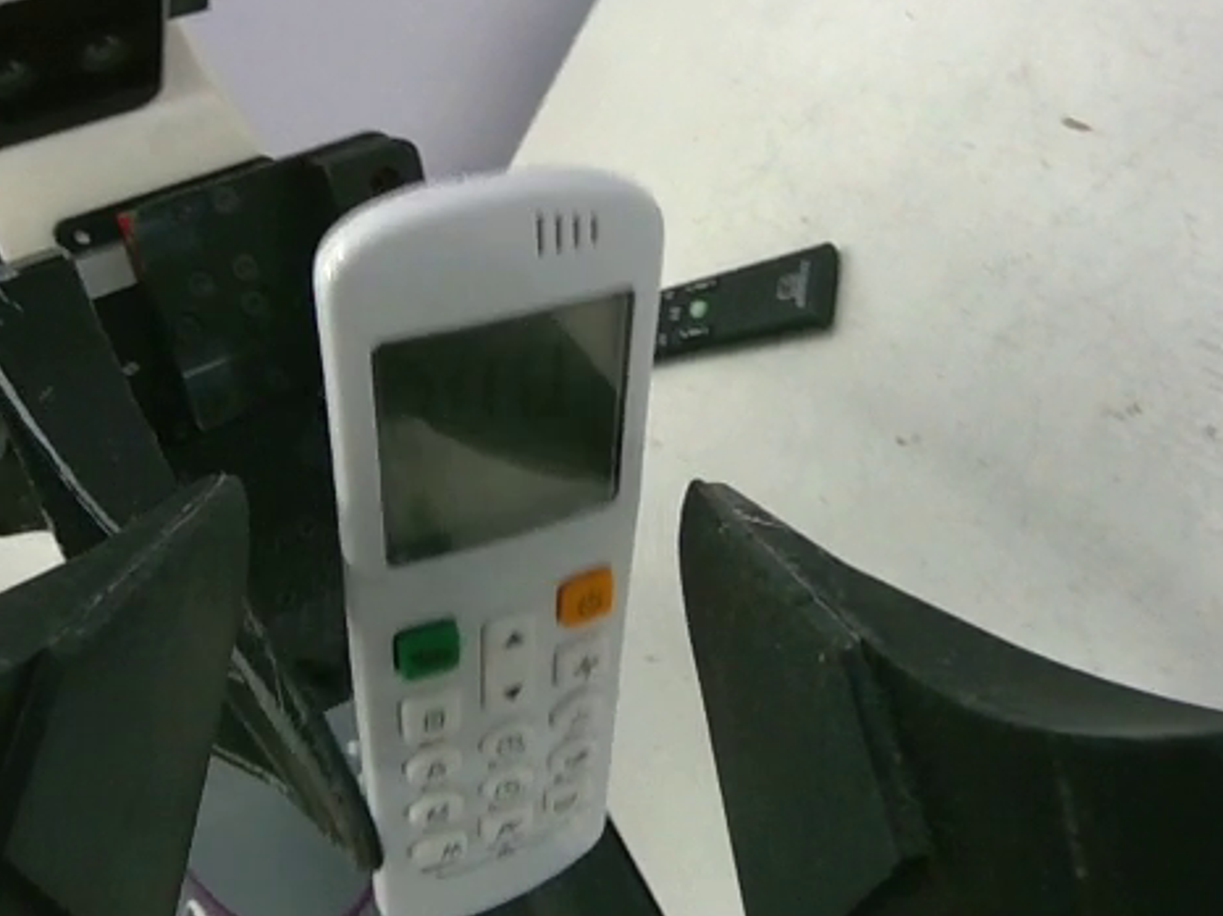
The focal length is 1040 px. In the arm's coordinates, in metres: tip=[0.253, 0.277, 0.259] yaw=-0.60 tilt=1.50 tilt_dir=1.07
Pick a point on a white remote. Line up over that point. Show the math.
White remote: at (481, 303)
Going straight down, the gripper lands at: (538, 526)
Offset right in the picture ≈ 0.029 m (measured in the arm's xy plane; from this camera angle, the point appears left of the landing spot)
Offset up in the picture ≈ 0.010 m
Picture right, in the arm's axes = (cos(yaw), sin(yaw)) = (cos(-0.60), sin(-0.60)) = (0.825, -0.565)
Picture up, in the arm's axes = (-sin(yaw), cos(yaw)) = (0.565, 0.825)
Move = offset right * picture right + offset up * picture up = 0.029 * (0.825, -0.565) + 0.010 * (0.565, 0.825) = (0.030, -0.008) m
New position = tip + move = (0.253, 0.277) + (0.030, -0.008) = (0.283, 0.269) m
Length of the move = sqrt(0.030^2 + (-0.008)^2) = 0.031 m
Already lined up (within 0.02 m)? 0.031 >= 0.02, so no
